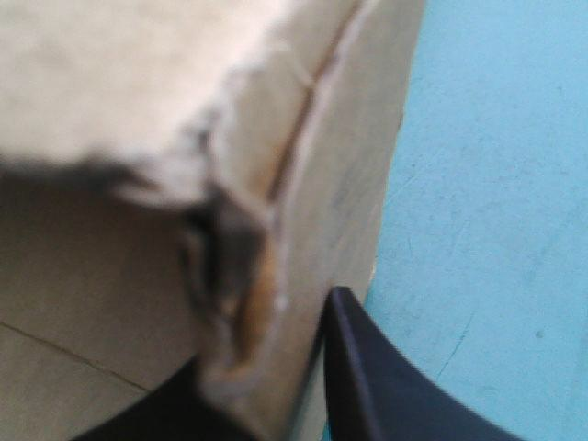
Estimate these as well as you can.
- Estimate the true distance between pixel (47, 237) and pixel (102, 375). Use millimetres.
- It's about 93 millimetres.
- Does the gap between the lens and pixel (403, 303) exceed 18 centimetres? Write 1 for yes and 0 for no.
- 1
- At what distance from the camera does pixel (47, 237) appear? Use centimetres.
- It's 27.6 centimetres away.
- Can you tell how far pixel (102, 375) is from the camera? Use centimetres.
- Its depth is about 23.7 centimetres.
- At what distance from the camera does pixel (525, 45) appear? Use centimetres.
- That's 33.0 centimetres.
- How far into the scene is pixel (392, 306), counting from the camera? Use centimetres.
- Roughly 24.4 centimetres from the viewpoint.
